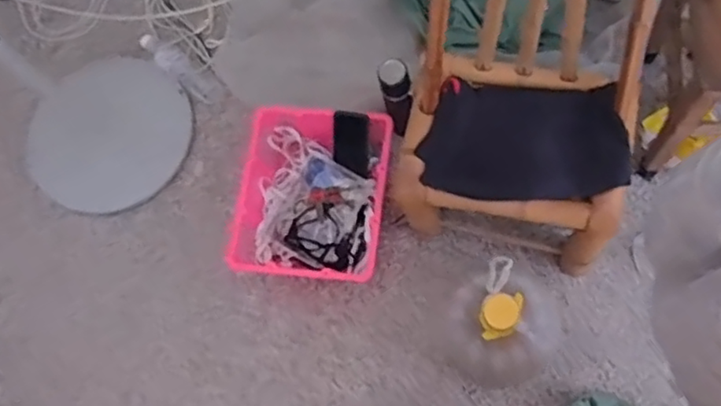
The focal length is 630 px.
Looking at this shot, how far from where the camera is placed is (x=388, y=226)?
141.0 centimetres

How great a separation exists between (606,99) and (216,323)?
0.93 metres

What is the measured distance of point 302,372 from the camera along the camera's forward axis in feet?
4.40

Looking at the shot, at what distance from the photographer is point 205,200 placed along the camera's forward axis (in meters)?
1.50

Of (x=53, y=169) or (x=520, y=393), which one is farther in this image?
(x=53, y=169)

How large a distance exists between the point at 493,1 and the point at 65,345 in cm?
115.9

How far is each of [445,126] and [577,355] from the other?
563 millimetres

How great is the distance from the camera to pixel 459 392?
1.27 m

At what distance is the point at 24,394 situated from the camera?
1.43 meters

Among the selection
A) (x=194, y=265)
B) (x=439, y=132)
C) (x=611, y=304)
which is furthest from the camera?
(x=194, y=265)

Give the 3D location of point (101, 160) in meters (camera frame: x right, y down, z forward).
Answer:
(-0.585, -0.095, 1.514)

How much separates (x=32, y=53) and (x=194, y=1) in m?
0.41

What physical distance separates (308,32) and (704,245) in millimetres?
1127

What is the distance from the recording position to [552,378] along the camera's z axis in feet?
4.14

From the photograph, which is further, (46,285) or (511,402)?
(46,285)

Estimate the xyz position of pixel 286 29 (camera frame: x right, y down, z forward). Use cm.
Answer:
(-16.9, -40.6, 150.8)

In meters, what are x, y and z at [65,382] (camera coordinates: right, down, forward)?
(-0.629, 0.388, 1.424)

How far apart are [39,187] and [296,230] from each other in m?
0.60

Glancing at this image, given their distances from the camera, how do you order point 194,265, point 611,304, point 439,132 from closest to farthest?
1. point 439,132
2. point 611,304
3. point 194,265

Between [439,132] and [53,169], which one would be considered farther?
[53,169]

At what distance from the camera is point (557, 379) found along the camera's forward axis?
1.26 metres

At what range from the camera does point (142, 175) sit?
1.51 metres

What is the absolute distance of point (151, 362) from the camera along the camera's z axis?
1398 mm
